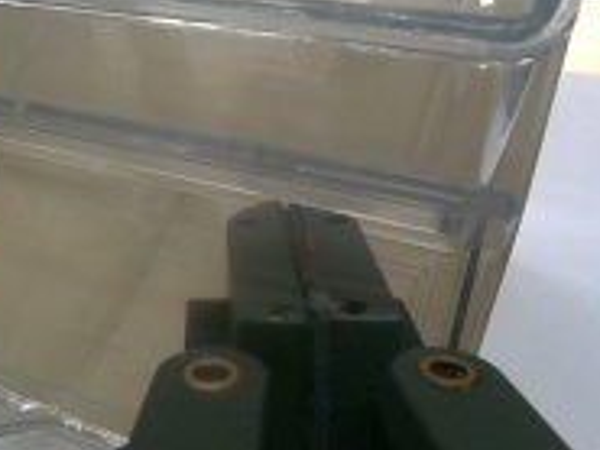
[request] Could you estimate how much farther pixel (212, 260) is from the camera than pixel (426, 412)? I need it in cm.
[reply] roughly 22 cm
